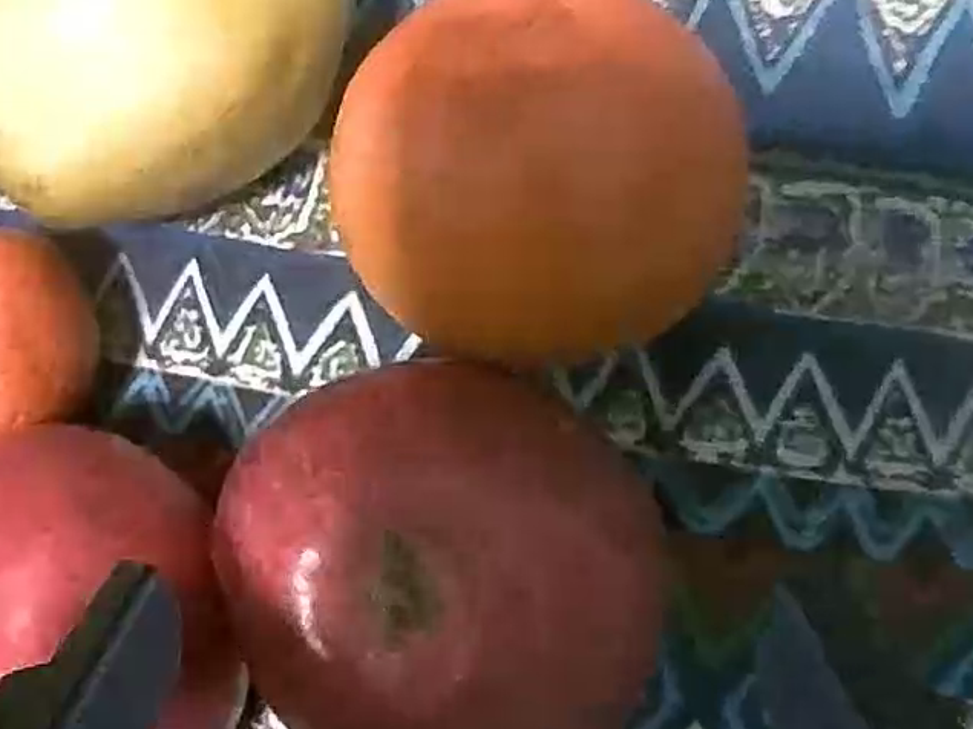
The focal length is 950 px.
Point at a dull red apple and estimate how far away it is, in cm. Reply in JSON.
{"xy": [438, 564], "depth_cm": 11.6}
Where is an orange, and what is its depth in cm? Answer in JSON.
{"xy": [541, 149], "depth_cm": 12.8}
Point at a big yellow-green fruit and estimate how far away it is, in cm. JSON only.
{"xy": [149, 45], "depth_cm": 14.2}
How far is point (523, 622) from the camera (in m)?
0.114
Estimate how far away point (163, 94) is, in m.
0.146
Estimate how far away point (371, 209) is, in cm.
14.4
